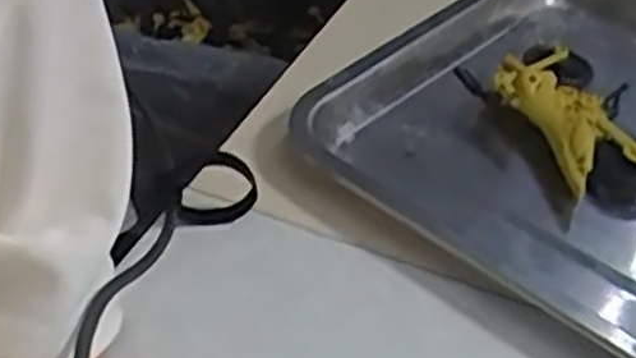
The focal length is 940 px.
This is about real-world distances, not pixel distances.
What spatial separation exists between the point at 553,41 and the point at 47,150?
1.048ft

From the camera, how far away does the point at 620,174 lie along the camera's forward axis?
0.455 metres

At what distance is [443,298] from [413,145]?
4.31 inches

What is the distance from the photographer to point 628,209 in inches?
17.79

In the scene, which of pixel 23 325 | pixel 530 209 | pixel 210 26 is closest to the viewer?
pixel 23 325

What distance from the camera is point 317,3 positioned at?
95.9 cm

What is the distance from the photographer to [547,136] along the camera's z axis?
462 mm

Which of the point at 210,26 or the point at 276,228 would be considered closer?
the point at 276,228

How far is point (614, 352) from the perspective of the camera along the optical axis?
1.220 ft

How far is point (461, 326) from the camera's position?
395 millimetres

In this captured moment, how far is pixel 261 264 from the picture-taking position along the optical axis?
41.8 centimetres

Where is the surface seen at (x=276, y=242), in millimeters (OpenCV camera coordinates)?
(-19, 29, 427)

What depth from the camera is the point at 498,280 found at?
39.2cm

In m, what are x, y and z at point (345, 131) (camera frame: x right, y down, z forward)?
(0.014, -0.024, 0.479)

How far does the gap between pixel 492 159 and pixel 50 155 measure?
0.250 m

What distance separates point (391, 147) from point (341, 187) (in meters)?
0.057

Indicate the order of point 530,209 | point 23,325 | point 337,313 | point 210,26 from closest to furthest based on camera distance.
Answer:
point 23,325 → point 337,313 → point 530,209 → point 210,26

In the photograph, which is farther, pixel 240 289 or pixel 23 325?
pixel 240 289

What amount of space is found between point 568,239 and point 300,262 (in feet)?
0.409

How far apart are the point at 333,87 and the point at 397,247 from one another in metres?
0.102

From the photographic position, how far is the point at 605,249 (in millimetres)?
431

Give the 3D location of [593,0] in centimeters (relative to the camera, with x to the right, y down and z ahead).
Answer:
(16.4, -10.6, 56.3)

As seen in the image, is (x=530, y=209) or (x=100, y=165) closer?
(x=100, y=165)
